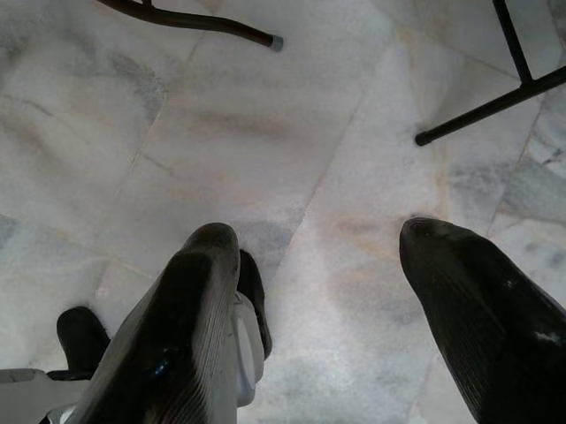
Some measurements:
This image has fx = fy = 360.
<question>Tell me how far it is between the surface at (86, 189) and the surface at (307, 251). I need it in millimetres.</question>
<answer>around 415 millimetres</answer>
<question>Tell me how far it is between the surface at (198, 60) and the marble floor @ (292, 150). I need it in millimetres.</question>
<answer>around 244 millimetres</answer>
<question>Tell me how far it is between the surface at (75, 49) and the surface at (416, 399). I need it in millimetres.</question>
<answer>around 890 millimetres</answer>
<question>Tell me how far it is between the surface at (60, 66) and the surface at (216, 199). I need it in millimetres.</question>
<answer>around 382 millimetres</answer>
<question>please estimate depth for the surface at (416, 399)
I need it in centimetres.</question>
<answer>around 62.5 centimetres</answer>
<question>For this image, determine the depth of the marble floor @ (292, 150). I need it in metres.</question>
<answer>around 0.655 metres</answer>
